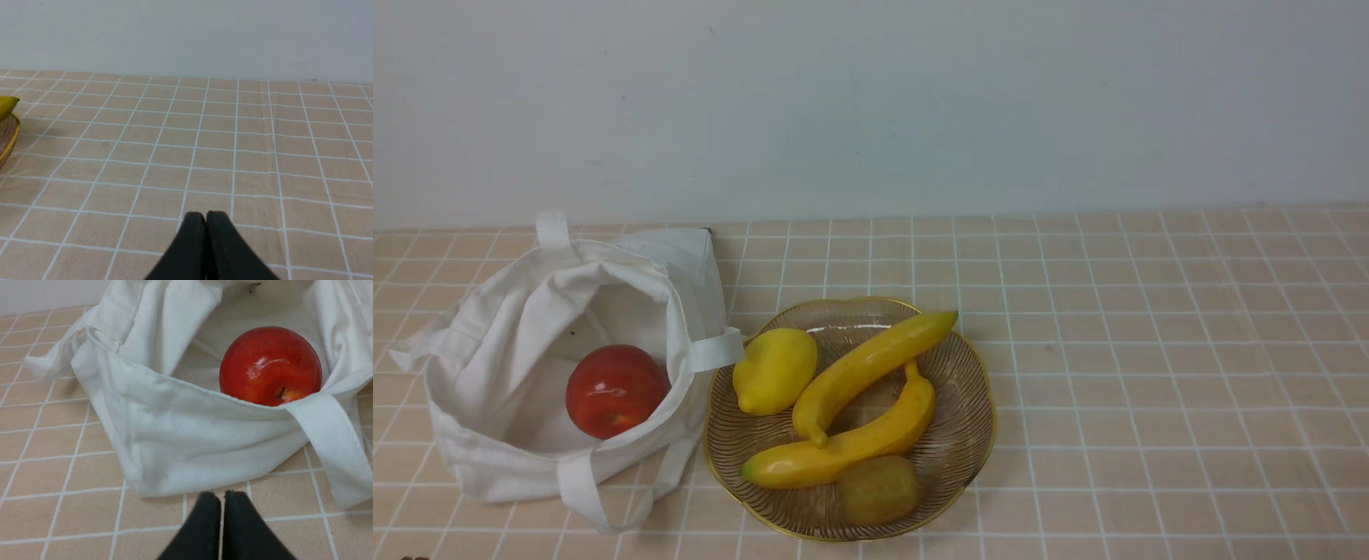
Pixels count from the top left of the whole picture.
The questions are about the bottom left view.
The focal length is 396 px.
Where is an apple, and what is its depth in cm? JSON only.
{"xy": [269, 365], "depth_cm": 28.0}
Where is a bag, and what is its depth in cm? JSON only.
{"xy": [177, 430], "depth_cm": 23.2}
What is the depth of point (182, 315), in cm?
30.9
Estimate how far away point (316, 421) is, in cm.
20.5
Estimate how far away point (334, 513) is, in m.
0.262
